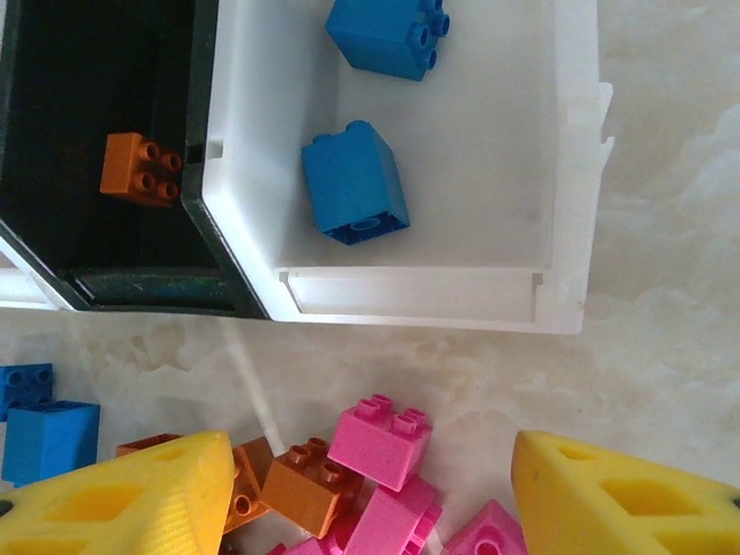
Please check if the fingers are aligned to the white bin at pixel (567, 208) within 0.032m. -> No.
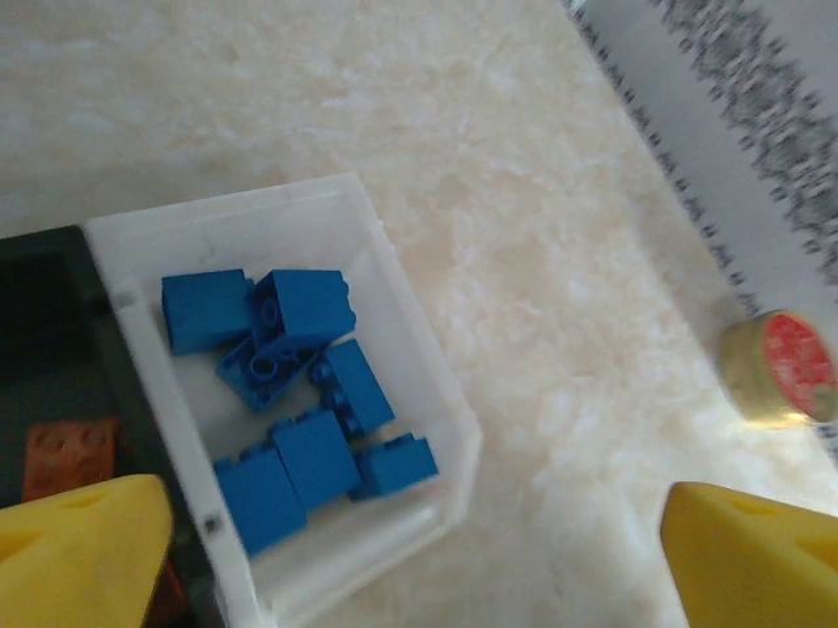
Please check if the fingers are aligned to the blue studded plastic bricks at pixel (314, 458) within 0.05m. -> No.
